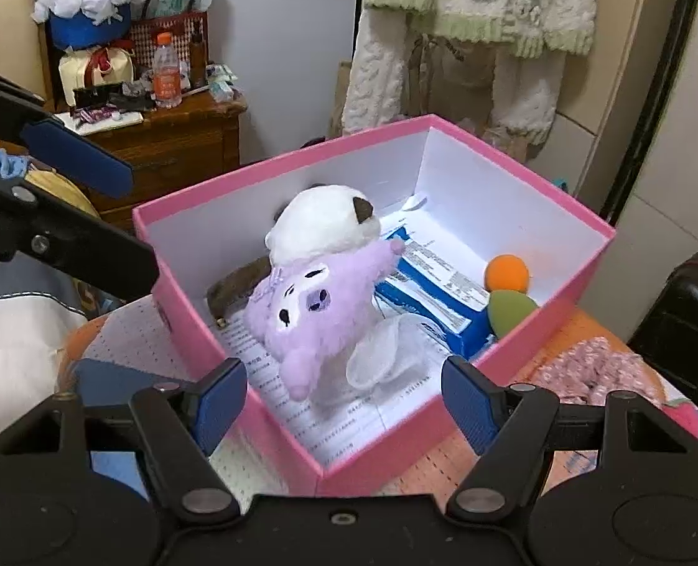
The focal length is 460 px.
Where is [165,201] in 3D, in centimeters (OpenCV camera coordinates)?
(-12.0, -5.2, 28.3)

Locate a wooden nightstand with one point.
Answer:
(163, 143)

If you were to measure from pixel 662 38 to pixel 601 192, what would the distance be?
0.49m

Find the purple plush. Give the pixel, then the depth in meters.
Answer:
(313, 311), 0.266 meters

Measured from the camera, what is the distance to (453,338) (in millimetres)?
342

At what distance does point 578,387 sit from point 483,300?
110 mm

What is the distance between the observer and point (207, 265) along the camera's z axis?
13.44 inches

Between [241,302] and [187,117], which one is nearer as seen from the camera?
[241,302]

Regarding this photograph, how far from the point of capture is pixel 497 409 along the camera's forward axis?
4.07 inches

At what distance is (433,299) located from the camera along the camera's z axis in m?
0.37

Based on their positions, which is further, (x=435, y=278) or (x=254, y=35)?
(x=254, y=35)

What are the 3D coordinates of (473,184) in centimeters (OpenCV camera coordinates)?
(11.4, -8.9, 40.8)

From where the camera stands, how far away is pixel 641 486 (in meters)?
0.05

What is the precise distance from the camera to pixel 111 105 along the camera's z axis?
2.970 feet

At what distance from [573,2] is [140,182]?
1.08m

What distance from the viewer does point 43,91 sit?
0.89 meters

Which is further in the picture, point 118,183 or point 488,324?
point 488,324

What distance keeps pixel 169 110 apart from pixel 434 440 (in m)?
0.95

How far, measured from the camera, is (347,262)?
0.28 metres

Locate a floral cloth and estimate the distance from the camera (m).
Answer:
(593, 367), 0.319 m
